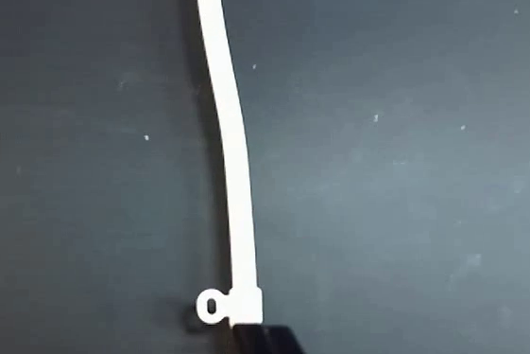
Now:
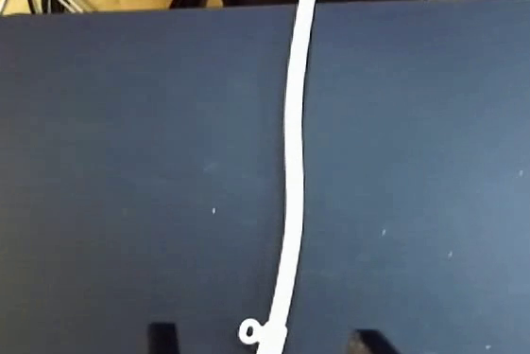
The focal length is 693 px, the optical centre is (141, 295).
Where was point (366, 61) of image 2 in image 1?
out of view
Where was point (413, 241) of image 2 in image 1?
[386, 138]
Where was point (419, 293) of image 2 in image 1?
[411, 201]
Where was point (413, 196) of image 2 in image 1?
[371, 81]
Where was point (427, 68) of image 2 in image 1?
out of view
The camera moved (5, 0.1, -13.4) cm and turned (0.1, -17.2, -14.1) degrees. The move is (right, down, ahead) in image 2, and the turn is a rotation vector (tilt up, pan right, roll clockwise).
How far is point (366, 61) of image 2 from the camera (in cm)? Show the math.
Same point in image 1: out of view, so can't triangulate
Depth ≈ 40.5 cm
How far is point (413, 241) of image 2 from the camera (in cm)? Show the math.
Same point in image 1: (386, 138)
Lens distortion: small
Corrected for the turn = (386, 138) rotated by (-0.1, 17.2, 14.1) degrees = (695, 215)
Disparity in x = 695 - 413 = 282 px
Pixels from centre = 695 - 141 = 554 px
Depth = (focal length * move right - pixels from centre * move ahead) / disparity = (693 * 5 - 554 * (-13.4)) / 282 = (3465 - (-7423.6)) / 282 = 10888.6 / 282 = 38.6 cm
